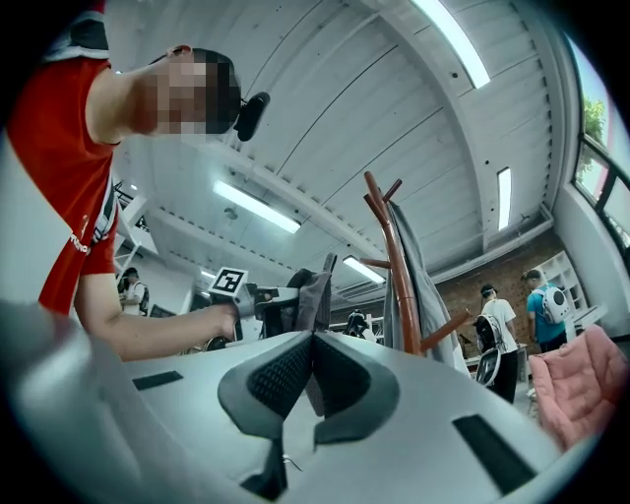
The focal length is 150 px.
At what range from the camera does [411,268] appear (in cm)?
34.1

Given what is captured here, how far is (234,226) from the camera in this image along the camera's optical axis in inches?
103.00

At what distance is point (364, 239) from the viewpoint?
257.4 cm

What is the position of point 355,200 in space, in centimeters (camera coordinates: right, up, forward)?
(56.1, 70.2, 197.1)

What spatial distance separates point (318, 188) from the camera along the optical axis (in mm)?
1883

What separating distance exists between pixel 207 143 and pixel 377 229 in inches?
106.81

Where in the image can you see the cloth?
(312, 293)

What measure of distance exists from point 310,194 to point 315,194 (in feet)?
0.223

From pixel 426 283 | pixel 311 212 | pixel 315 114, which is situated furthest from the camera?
pixel 311 212

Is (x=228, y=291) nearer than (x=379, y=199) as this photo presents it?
Yes

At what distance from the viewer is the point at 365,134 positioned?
50.26 inches

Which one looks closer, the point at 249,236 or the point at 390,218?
the point at 390,218

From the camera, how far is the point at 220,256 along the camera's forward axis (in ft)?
11.475

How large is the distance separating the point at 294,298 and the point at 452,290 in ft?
13.225

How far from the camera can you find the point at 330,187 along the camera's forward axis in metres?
1.855

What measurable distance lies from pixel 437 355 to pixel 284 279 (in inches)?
162.39

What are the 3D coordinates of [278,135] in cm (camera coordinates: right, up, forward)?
(-40.7, 125.8, 135.8)

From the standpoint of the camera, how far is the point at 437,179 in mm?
1509
